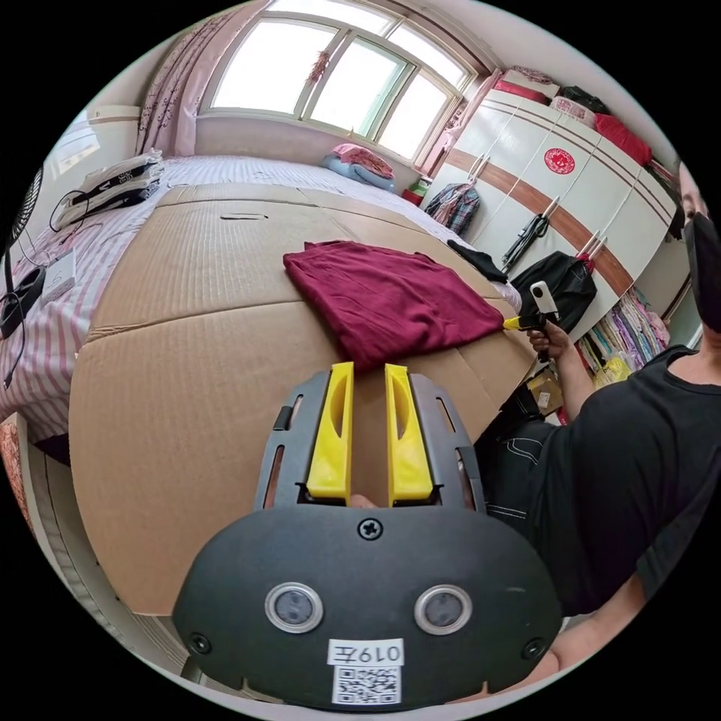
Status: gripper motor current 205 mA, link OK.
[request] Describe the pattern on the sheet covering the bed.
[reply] The bed sheet has pink and white stripes.
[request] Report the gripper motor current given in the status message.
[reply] 205 mA
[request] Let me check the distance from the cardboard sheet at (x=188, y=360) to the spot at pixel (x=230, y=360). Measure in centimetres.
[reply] Straight line: 6.0 centimetres.
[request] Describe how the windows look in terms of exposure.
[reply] The windows are very bright and overexposed, with daylight coming through them.
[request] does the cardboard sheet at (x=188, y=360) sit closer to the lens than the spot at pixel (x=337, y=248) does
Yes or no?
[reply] yes
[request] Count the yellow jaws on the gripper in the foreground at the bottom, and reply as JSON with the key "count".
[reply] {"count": 2}
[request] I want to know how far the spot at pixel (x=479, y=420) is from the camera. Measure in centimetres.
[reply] That's 36.4 centimetres.
